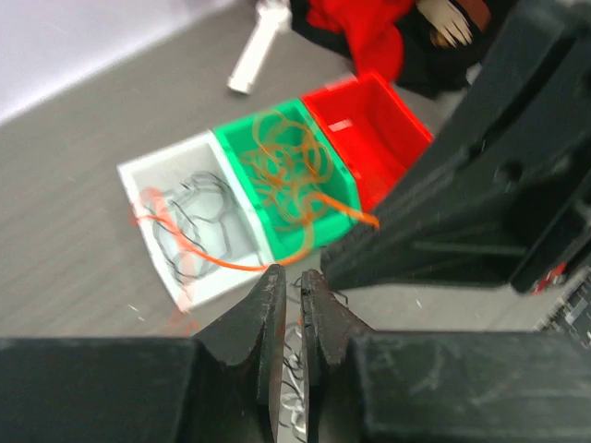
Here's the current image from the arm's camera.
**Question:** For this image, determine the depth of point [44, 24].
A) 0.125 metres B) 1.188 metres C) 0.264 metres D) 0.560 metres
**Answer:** D

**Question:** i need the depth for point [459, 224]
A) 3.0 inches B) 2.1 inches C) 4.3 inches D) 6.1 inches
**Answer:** D

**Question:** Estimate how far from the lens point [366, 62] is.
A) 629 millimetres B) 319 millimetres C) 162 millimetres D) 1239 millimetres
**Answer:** A

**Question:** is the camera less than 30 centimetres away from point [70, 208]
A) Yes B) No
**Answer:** B

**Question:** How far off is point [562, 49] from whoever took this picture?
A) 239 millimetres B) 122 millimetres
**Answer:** B

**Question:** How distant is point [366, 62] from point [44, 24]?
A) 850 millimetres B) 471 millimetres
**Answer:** B

